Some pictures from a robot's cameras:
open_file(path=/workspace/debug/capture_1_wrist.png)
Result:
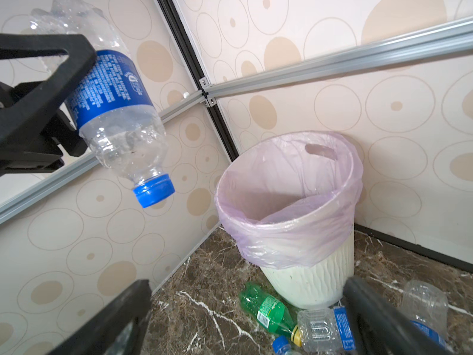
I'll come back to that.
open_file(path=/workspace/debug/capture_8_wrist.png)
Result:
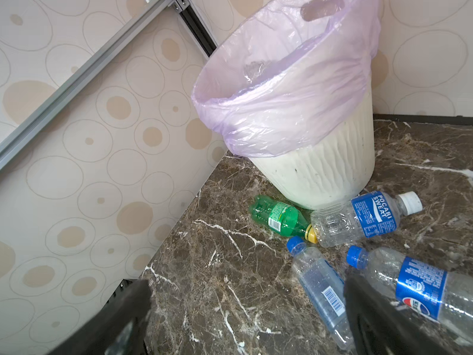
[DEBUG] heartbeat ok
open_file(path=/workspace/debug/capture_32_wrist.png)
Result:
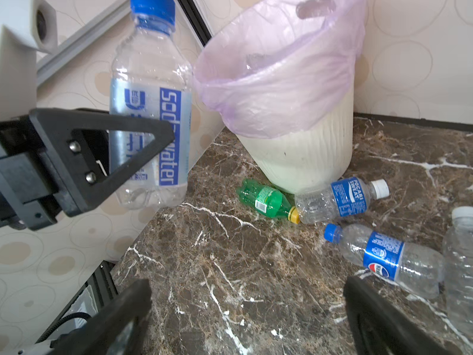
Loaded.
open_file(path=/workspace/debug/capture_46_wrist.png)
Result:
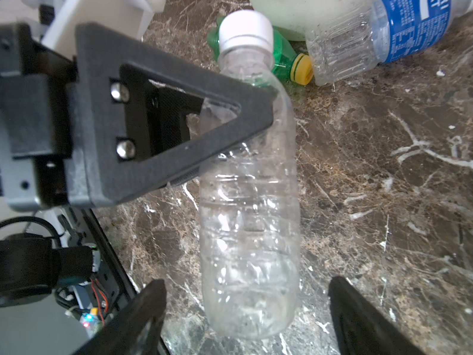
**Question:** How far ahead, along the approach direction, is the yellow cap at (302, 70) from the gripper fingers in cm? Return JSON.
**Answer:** {"answer_cm": 20.2}

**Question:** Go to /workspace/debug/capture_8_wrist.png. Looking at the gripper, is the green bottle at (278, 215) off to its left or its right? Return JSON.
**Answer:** {"answer": "right"}

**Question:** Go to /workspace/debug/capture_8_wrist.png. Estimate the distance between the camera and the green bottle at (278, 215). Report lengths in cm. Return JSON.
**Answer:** {"answer_cm": 40.0}

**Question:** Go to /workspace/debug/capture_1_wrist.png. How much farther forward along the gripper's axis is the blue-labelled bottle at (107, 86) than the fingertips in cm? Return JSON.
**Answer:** {"answer_cm": 9.2}

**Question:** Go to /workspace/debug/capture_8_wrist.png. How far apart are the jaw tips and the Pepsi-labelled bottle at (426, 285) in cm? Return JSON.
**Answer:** {"answer_cm": 26.7}

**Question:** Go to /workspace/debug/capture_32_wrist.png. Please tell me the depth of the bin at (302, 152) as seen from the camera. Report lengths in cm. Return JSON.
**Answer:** {"answer_cm": 34.7}

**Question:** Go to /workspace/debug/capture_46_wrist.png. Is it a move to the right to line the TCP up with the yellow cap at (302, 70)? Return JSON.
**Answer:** {"answer": true}

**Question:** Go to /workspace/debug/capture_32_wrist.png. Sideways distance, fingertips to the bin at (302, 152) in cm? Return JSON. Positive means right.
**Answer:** {"right_cm": 9.9}

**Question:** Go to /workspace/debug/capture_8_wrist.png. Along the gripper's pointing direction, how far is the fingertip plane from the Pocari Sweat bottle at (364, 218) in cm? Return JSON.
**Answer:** {"answer_cm": 18.7}

